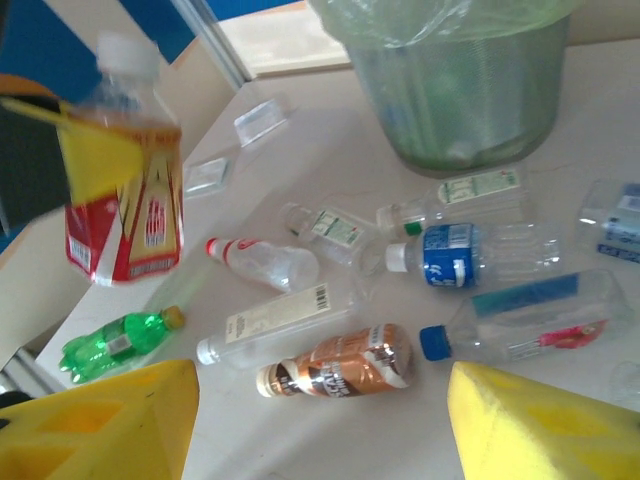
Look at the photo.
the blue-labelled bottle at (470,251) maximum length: 158 millimeters
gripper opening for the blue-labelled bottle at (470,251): 57 millimeters
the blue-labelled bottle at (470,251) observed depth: 362 millimeters
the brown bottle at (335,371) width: 53 millimeters
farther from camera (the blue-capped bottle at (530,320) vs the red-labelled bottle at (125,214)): The blue-capped bottle
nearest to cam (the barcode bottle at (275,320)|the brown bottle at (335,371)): The brown bottle
